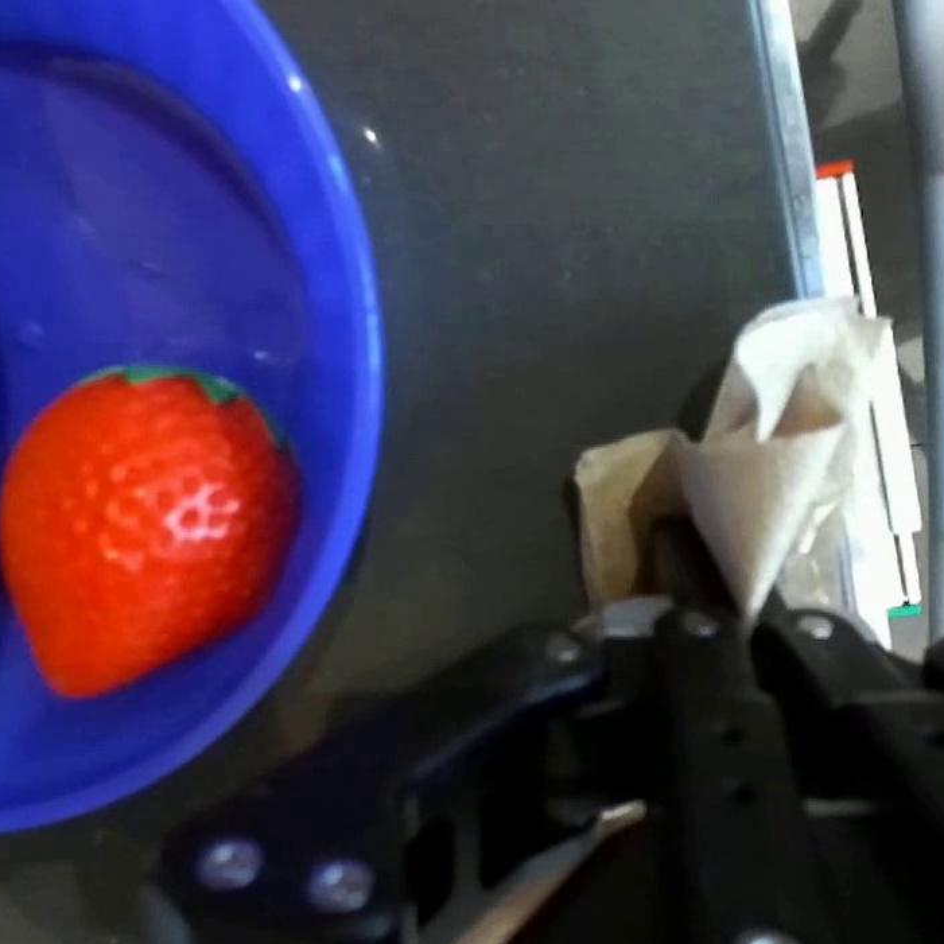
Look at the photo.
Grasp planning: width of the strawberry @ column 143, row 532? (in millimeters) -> 42 mm
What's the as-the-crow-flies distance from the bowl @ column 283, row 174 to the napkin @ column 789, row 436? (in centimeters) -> 8.5 cm
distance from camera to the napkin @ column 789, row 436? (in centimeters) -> 13.7 cm
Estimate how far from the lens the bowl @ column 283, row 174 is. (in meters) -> 0.150 m
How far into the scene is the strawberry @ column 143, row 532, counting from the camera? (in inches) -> 5.3 in
